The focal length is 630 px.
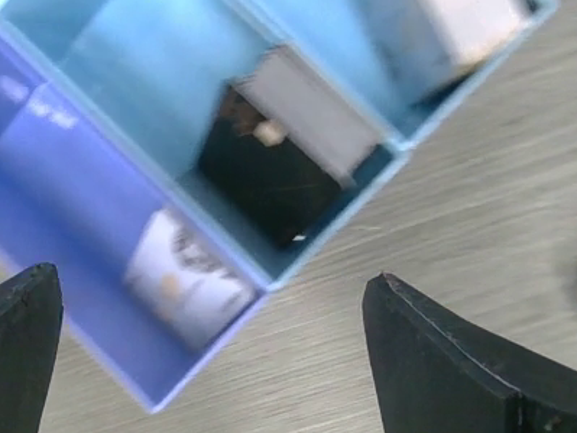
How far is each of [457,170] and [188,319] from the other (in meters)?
0.148

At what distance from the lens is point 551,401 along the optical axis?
0.242 ft

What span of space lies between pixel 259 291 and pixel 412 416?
0.141 metres

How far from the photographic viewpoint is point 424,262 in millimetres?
317

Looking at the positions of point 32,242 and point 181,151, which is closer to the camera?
point 32,242

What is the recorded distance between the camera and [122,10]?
0.316 meters

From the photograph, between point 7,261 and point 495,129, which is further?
point 495,129

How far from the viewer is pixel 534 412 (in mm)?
72

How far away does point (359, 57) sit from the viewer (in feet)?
1.017

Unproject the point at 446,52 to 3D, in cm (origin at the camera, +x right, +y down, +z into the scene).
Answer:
(5.6, -5.9, 23.1)

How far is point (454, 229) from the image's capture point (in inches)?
12.38

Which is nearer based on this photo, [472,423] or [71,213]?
[472,423]

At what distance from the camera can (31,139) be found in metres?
0.322

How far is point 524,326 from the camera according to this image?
0.315m

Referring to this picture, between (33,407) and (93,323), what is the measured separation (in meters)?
0.155

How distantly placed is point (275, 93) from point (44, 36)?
12.7 cm

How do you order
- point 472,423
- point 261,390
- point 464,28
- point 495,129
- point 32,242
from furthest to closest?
point 261,390, point 495,129, point 32,242, point 464,28, point 472,423

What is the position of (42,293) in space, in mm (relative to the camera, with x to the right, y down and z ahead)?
(-52, 16, 128)

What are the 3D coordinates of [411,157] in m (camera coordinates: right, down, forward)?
(0.059, -0.029, 0.314)

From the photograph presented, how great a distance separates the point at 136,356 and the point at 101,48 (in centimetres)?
16.0

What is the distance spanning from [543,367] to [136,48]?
27.5 cm

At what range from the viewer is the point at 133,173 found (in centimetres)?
31.7

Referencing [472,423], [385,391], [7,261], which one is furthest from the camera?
[7,261]
